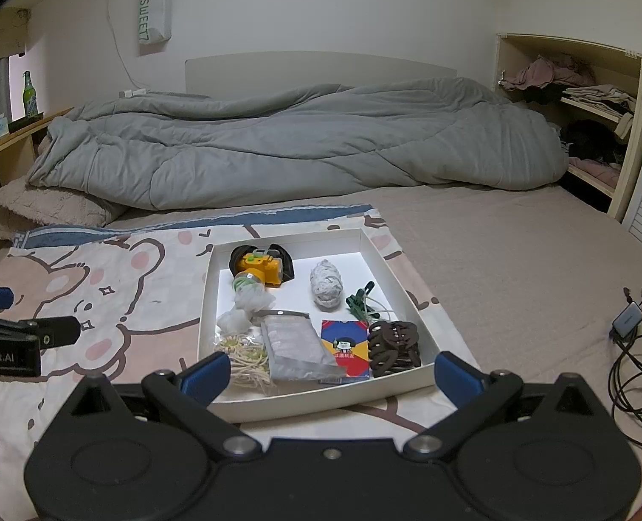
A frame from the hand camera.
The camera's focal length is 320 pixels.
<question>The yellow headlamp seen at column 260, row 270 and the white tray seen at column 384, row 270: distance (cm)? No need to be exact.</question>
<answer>20 cm</answer>
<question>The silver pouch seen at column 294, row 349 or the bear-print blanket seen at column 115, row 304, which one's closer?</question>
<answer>the silver pouch</answer>
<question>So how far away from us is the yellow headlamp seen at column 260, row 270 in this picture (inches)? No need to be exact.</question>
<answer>19 in</answer>
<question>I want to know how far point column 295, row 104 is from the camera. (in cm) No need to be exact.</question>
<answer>106 cm</answer>
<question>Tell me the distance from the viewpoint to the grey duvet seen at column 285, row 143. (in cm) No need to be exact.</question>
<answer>82 cm</answer>
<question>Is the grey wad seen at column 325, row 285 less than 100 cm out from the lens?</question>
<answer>yes</answer>
